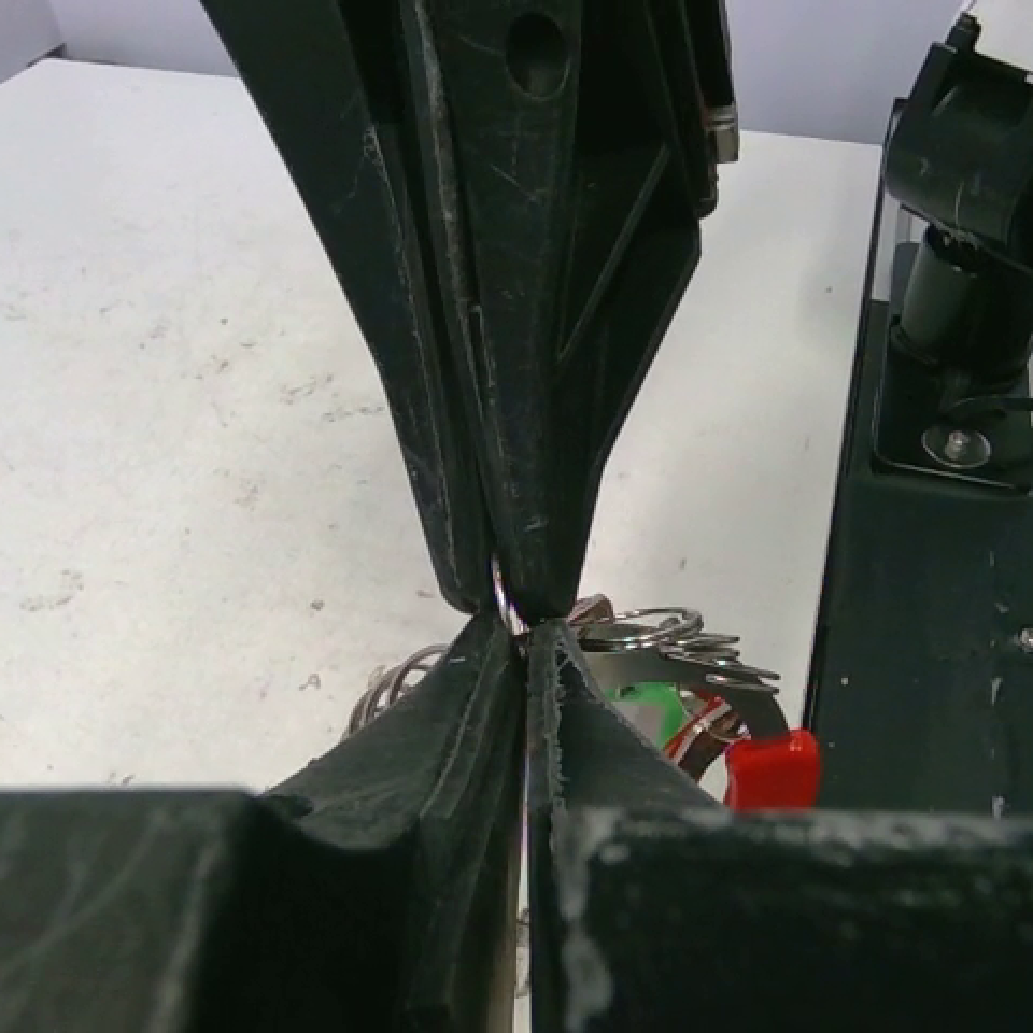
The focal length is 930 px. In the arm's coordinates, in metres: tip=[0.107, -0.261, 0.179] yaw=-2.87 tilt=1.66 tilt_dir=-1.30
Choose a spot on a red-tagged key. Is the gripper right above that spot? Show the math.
Red-tagged key: at (773, 769)
Where the gripper would land: (524, 633)
Offset right in the image ≈ 0.045 m
Offset up in the image ≈ -0.006 m
Image right, in the arm's axes = (cos(yaw), sin(yaw)) = (cos(-2.87), sin(-2.87)) = (-0.963, -0.268)
Image up, in the arm's axes = (-sin(yaw), cos(yaw)) = (0.268, -0.963)
Move = offset right × image right + offset up × image up = 0.045 × (-0.963, -0.268) + (-0.006) × (0.268, -0.963) = (-0.045, -0.006) m
New position = tip + move = (0.107, -0.261) + (-0.045, -0.006) = (0.062, -0.267) m
Length of the move = √((-0.045)² + (-0.006)²) = 0.045 m
Lined up (within 0.02 m)? 0.045 ≥ 0.02, so no
